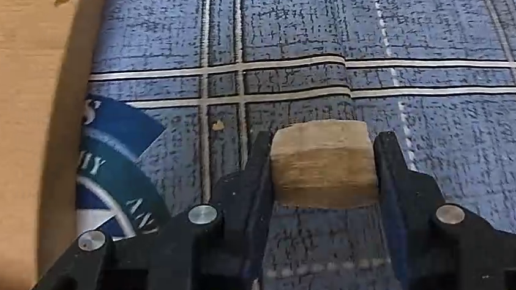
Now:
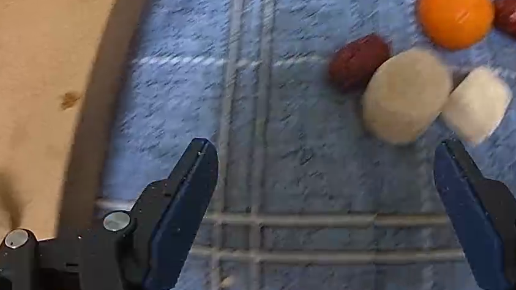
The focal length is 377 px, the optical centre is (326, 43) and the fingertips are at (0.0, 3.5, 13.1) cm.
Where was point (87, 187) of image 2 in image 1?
[82, 63]
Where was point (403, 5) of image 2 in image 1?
out of view
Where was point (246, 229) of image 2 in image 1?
[231, 77]
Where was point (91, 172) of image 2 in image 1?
[85, 50]
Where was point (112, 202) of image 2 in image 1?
[106, 74]
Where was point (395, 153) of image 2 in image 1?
[358, 9]
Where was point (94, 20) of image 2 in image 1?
out of view
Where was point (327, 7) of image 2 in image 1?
out of view
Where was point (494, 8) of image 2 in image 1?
out of view
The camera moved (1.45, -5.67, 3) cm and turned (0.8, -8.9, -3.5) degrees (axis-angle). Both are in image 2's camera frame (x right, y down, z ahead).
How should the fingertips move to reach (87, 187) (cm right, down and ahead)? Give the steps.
Same point in image 1: (82, 63)
Lens distortion: too large to triangulate
Depth by eye ≈ 11.9 cm
Right of the camera ≈ -9.4 cm
Down from the camera ≈ 5.7 cm
Offset = (right, down, depth) - fingertips = (-9.4, 5.7, 11.9) - (0.0, 3.5, 13.1) = (-9.4, 2.2, -1.2) cm
Is that point where the fingertips would close? no
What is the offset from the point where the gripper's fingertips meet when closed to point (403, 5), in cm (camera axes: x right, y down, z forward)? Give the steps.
Same point in image 1: out of view, so can't triangulate
Depth by eye ≈ 18.8 cm
Right of the camera = (x - centre x) * depth / focal length = (403 - 326) * 18.8 / 377 = 3.8 cm
Down from the camera = (y - centre y) * depth / focal length = (5 - 43) * 18.8 / 377 = -1.9 cm
Offset = (right, down, depth) - fingertips = (3.8, -1.9, 18.8) - (0.0, 3.5, 13.1) = (3.8, -5.4, 5.7) cm
Is that point where the fingertips would close? no
